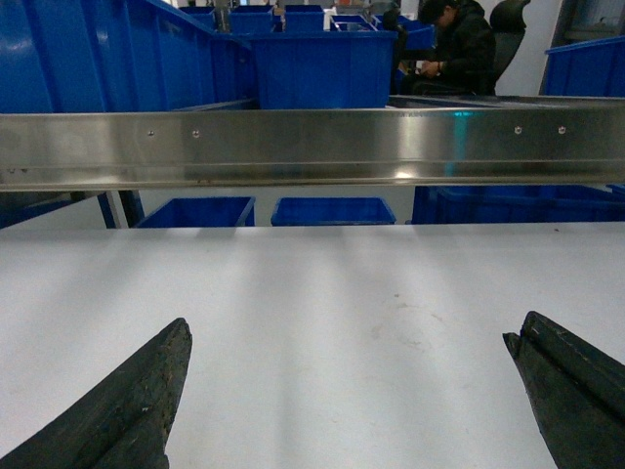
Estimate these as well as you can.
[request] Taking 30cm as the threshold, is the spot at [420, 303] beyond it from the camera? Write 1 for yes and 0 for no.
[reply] 1
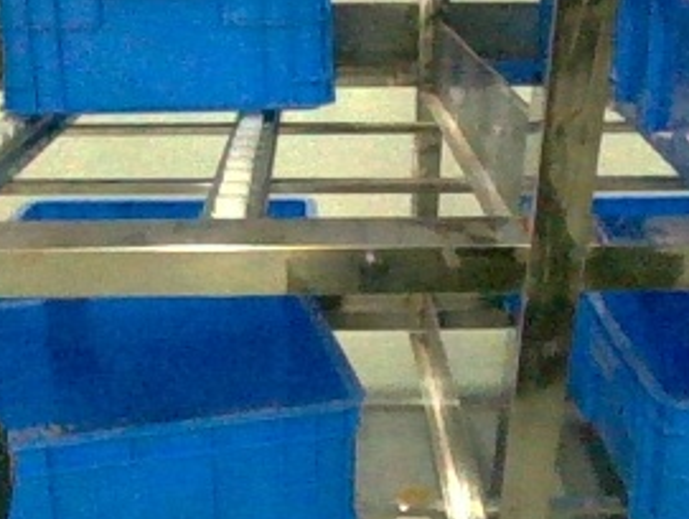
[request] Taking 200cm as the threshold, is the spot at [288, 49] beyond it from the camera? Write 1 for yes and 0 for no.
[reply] 0
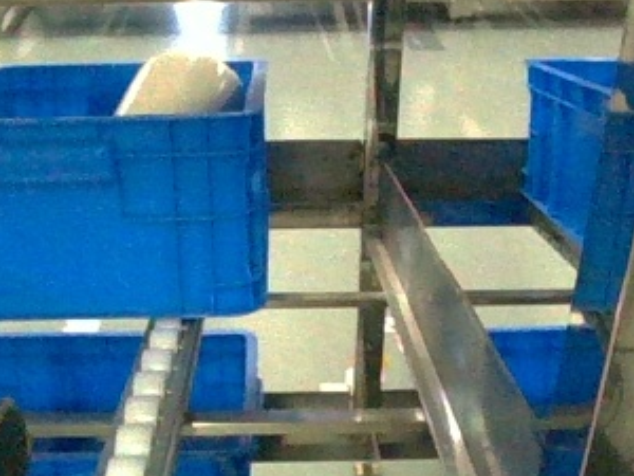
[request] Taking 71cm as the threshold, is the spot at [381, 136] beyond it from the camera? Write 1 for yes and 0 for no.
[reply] 1
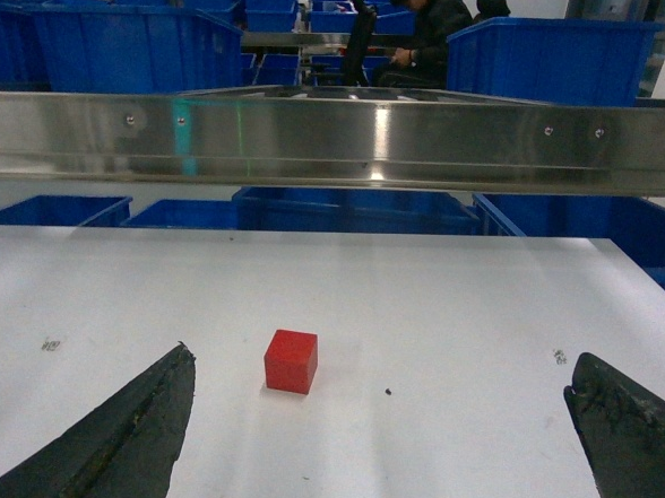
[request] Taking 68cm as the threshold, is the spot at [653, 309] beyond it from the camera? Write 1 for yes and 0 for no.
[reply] 0
